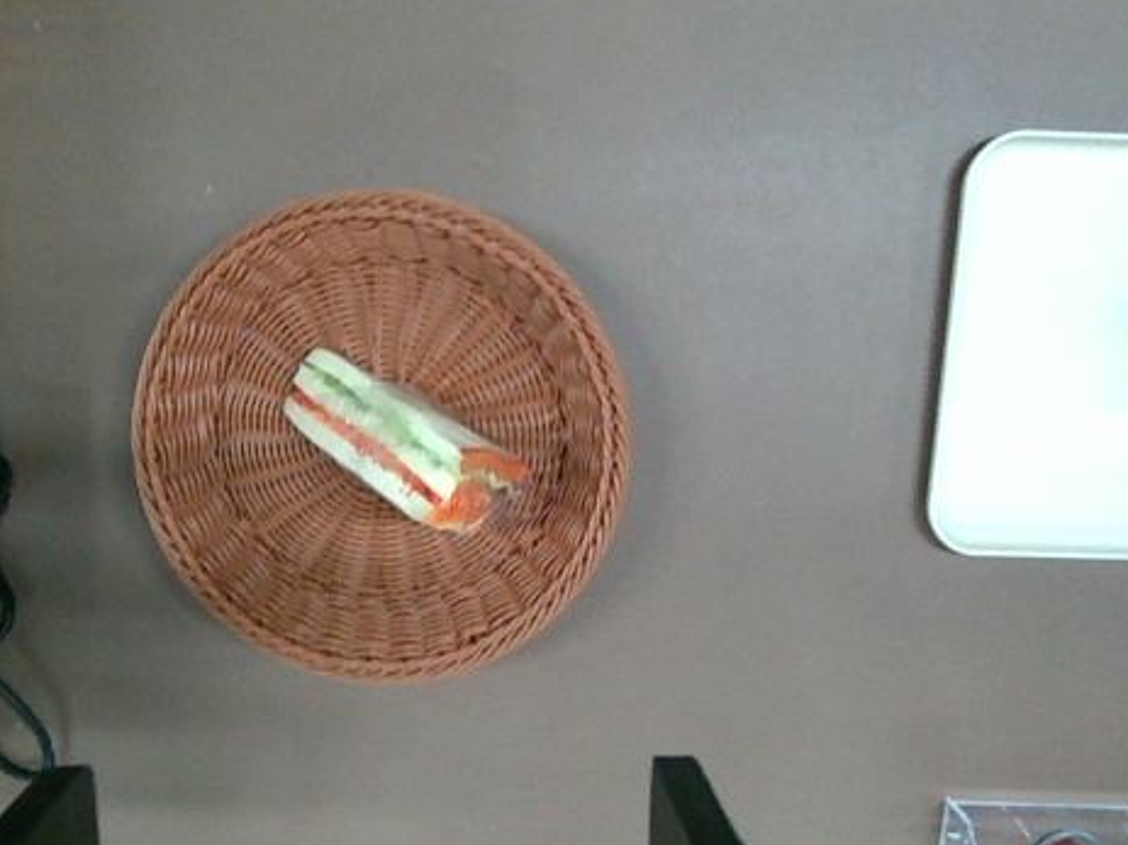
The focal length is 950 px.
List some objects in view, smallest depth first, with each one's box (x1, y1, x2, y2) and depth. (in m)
1. wrapped sandwich: [285, 348, 529, 531]; 0.494 m
2. round wicker basket: [134, 192, 631, 679]; 0.613 m

